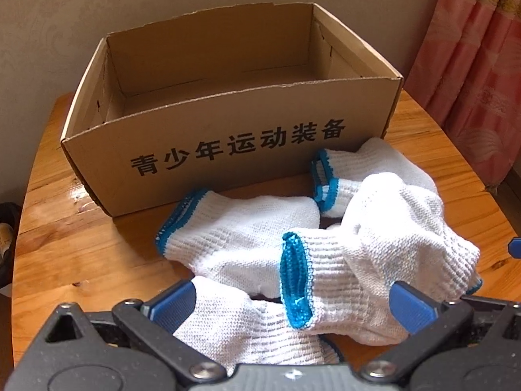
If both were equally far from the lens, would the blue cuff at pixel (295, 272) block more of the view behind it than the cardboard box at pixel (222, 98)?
No.

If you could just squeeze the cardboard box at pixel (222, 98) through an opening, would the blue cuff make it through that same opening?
Yes.

